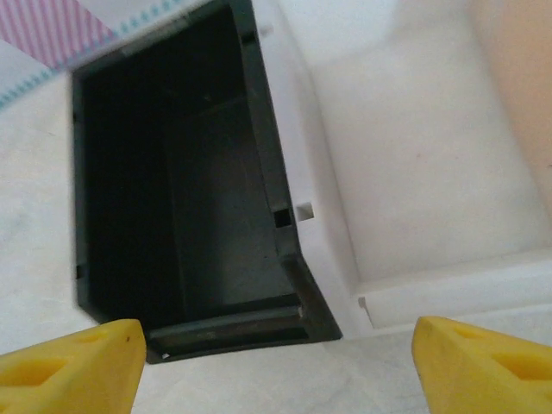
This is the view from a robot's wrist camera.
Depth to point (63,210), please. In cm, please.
29.7 centimeters

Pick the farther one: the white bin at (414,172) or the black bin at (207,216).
The black bin

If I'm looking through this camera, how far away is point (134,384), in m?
0.088 meters

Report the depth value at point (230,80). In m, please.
0.231 meters

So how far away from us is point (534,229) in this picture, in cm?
17.2 centimeters

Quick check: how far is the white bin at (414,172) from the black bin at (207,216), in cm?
13.9 centimeters

